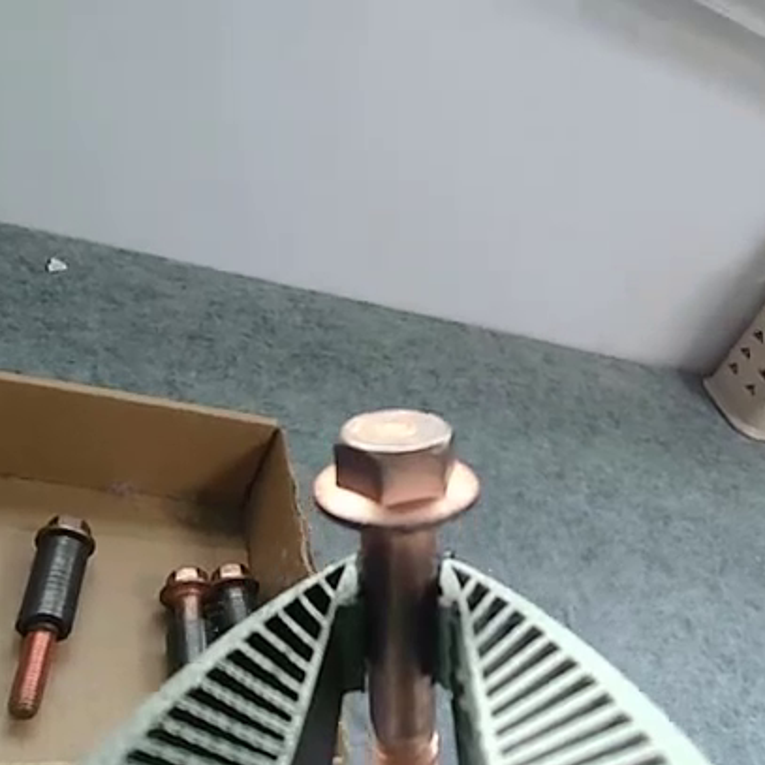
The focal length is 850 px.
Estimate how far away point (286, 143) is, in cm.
46.4
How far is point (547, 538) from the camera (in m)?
0.459
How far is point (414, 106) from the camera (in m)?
0.471
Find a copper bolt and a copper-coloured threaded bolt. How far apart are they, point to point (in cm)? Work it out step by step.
Copper bolt: pixel (393, 483), depth ≈ 11.2 cm
Copper-coloured threaded bolt: pixel (38, 643), depth ≈ 27.7 cm
Difference across the image ≈ 13.5 cm
Depth difference = 27.7 − 11.2 = 16.5 cm
Straight-line distance = √(difference across the image² + depth difference²) = √(13.5² + 16.5²) = 21.3 cm
